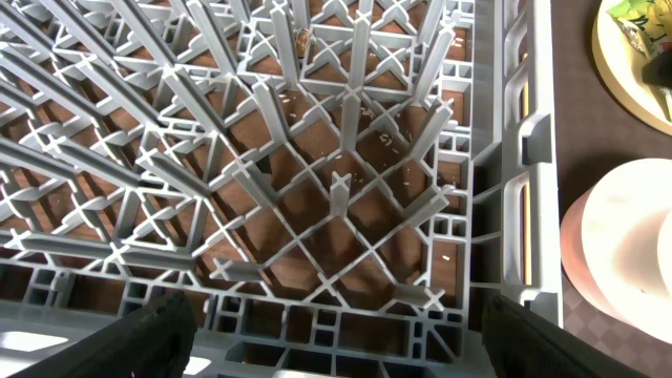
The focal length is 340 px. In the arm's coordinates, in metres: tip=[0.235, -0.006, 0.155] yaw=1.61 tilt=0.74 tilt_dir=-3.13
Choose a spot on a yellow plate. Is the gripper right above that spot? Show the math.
Yellow plate: pixel (620, 59)
Going straight down, the gripper lands at: (331, 298)
Offset right in the image ~ 0.251 m
Offset up in the image ~ 0.200 m
Image right, in the arm's axes = (cos(yaw), sin(yaw)) = (cos(1.61), sin(1.61)) = (-0.039, 0.999)
Image up, in the arm's axes = (-sin(yaw), cos(yaw)) = (-0.999, -0.039)
Move = offset right * image right + offset up * image up = 0.251 * (-0.039, 0.999) + 0.200 * (-0.999, -0.039) = (-0.210, 0.243) m
Goal = tip + move = (0.235, -0.006) + (-0.210, 0.243) = (0.025, 0.237) m
Length of the move = sqrt((-0.210)**2 + 0.243**2) = 0.321 m
Lined up (within 0.02 m)? 0.321 >= 0.02, so no
